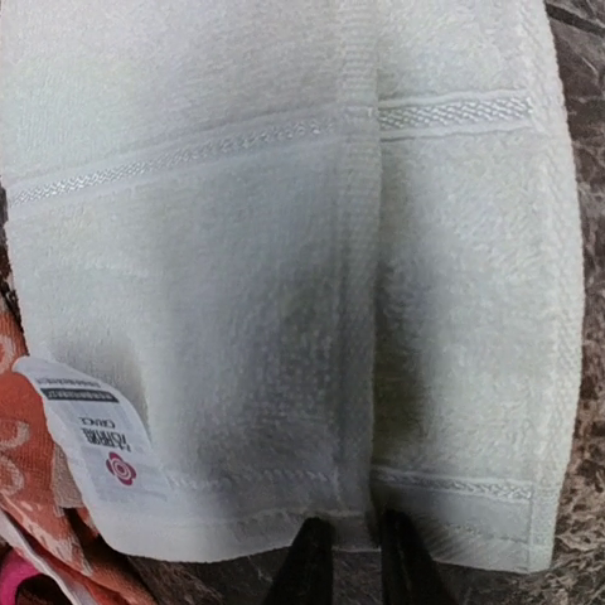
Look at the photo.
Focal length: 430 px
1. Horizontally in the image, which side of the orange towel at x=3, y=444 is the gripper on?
right
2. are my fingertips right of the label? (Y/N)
Y
